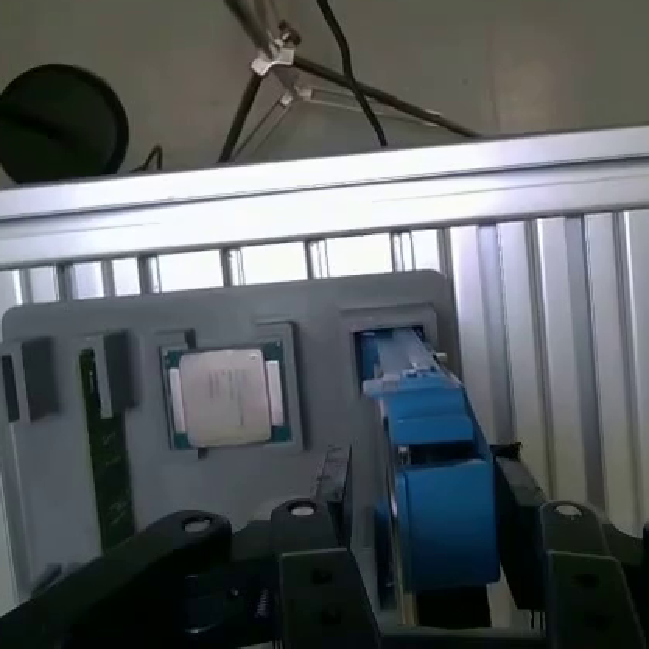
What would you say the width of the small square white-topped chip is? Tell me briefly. About 37 mm across.
